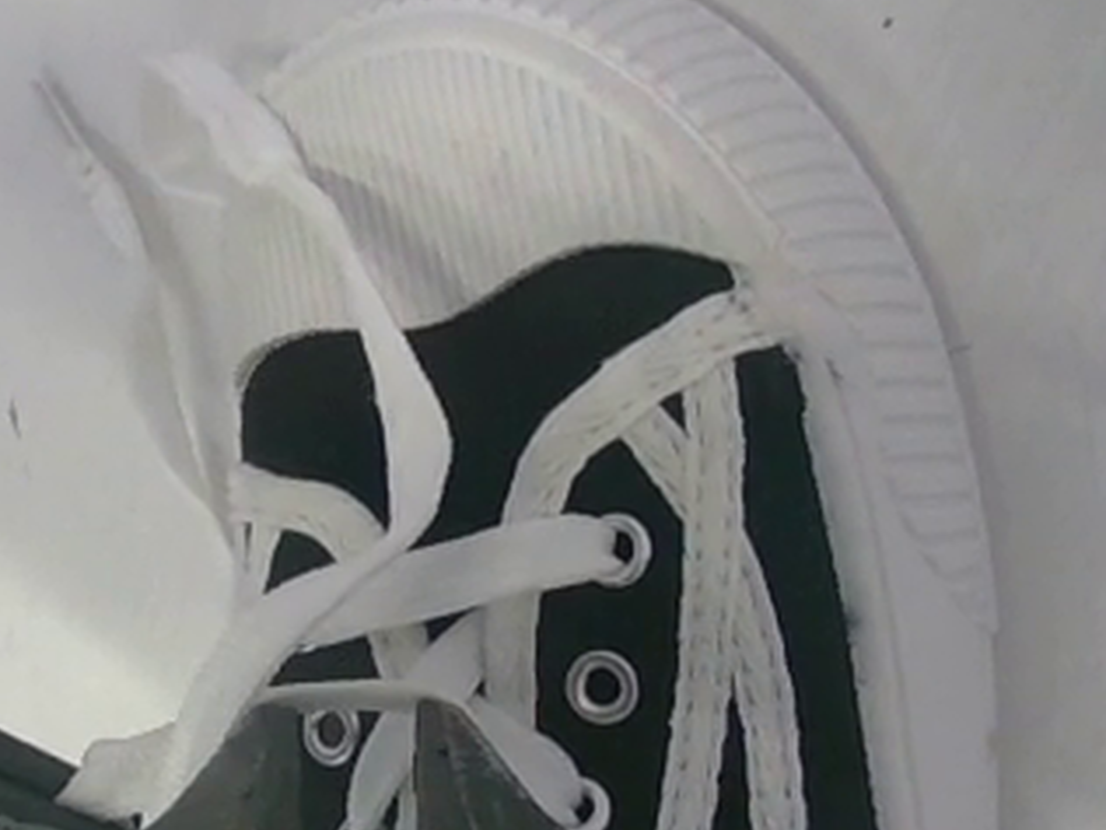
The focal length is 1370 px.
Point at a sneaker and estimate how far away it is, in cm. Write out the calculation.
Pixel: (561, 418)
Edges: (88, 808), (961, 428)
Size in pixels = √((961 − 88)² + (808 − 428)²) = 952 px
True size ≈ 11.2 cm
Depth = focal length × true size / size in pixels = 1370 × 11.2 / 952 = 16.1 cm
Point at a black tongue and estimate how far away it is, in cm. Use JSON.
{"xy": [509, 358], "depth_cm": 16.8}
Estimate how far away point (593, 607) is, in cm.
15.8
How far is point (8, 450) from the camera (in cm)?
28.5
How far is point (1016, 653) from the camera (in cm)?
17.4
